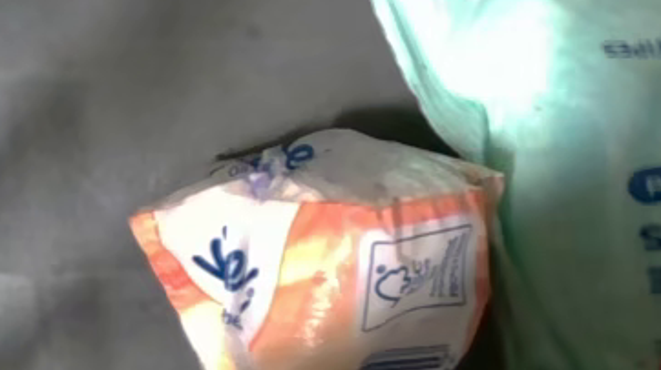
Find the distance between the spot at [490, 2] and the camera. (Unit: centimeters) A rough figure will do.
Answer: 9 centimeters.
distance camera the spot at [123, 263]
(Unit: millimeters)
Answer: 109 millimeters.
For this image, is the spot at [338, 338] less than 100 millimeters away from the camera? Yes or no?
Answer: Yes.
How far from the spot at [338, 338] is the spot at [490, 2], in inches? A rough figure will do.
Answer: 2 inches.
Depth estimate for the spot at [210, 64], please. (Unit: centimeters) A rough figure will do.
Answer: 10 centimeters.
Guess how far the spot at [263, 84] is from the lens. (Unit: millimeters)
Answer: 102 millimeters.
